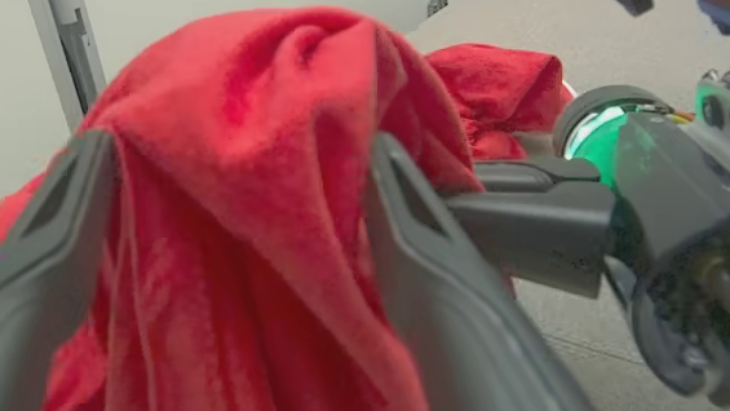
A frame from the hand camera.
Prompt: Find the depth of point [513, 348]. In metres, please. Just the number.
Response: 0.073

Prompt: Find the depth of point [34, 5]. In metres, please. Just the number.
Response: 0.661

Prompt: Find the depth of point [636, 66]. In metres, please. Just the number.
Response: 0.671

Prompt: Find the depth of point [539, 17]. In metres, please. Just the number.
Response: 0.857

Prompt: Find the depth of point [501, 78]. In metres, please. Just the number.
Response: 0.492

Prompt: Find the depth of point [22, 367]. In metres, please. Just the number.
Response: 0.068

